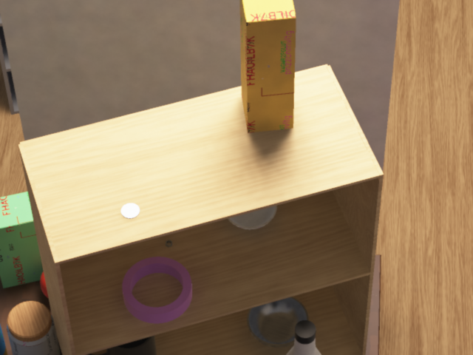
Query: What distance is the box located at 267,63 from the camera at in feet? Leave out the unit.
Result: 6.5
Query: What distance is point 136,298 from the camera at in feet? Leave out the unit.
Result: 7.2
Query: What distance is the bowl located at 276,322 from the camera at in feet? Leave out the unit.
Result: 8.0
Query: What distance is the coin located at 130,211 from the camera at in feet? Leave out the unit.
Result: 6.6
